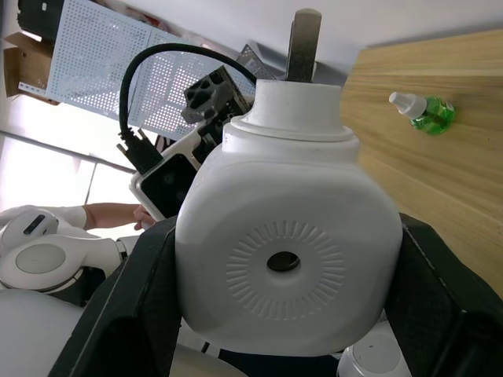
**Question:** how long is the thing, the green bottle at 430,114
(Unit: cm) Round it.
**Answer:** about 8cm

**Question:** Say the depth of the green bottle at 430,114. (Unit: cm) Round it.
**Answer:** about 38cm

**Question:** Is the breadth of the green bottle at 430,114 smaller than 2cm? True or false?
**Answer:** false

